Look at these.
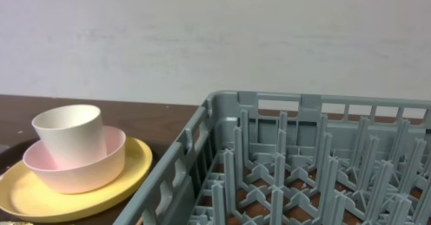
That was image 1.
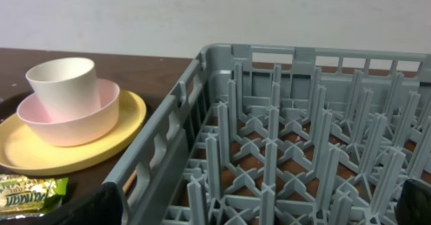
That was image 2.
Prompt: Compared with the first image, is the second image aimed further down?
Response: yes

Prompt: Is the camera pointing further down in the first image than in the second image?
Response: no

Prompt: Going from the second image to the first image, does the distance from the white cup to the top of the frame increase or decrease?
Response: increase

